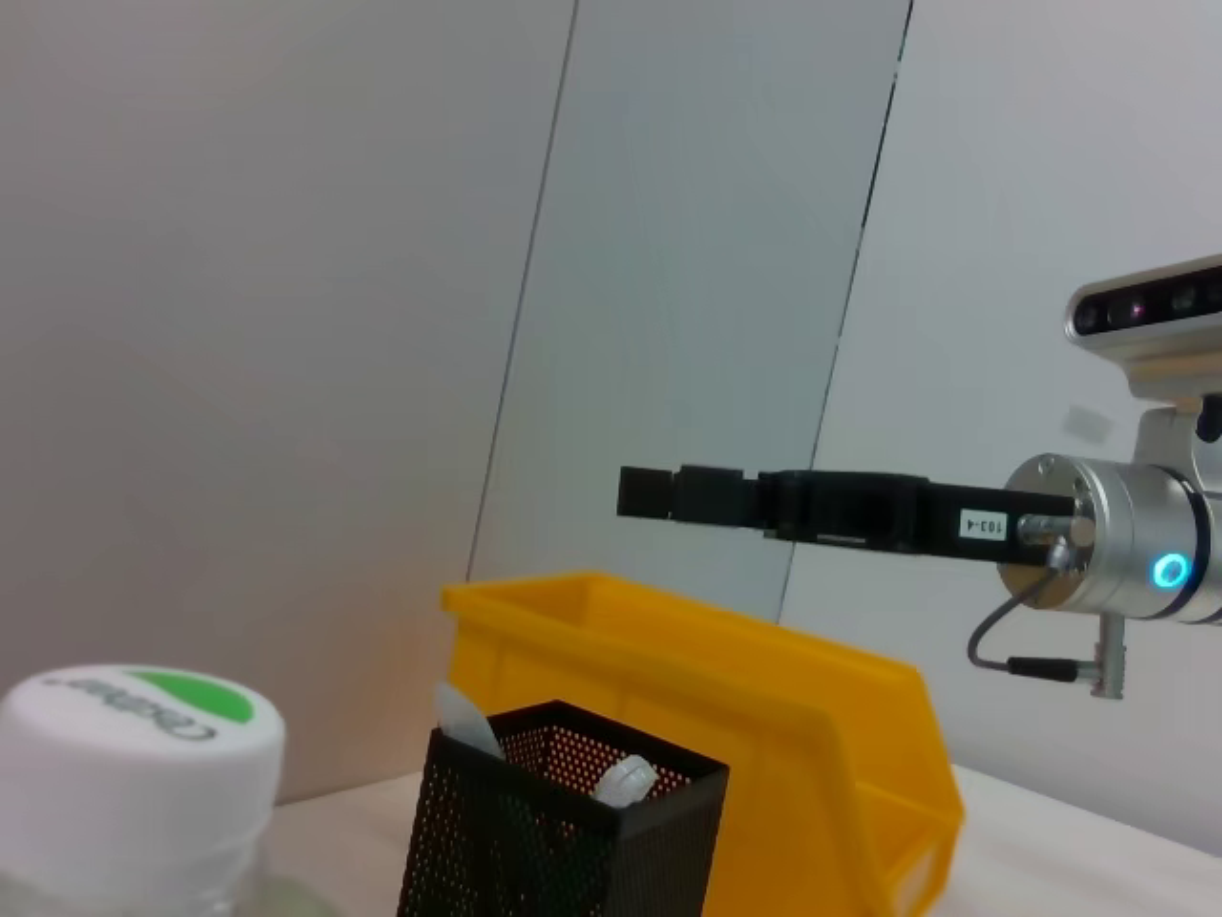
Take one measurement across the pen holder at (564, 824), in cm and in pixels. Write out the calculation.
Physical size ≈ 9.5 cm
Opposite edges: (417, 809), (720, 809)
Size in pixels = 720 − 417 = 303 px
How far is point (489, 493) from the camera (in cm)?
62.5
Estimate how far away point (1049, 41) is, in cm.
87.2
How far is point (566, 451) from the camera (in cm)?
67.5
